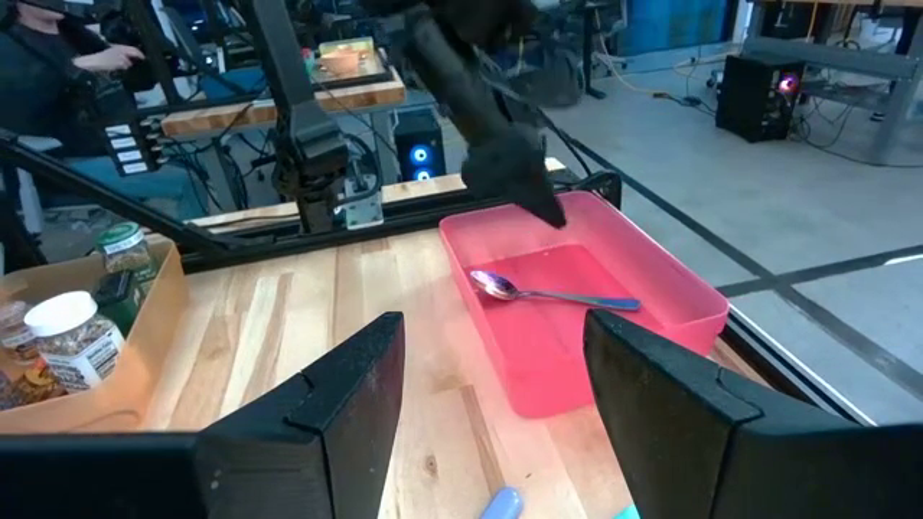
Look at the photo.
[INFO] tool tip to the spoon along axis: 36.5 cm
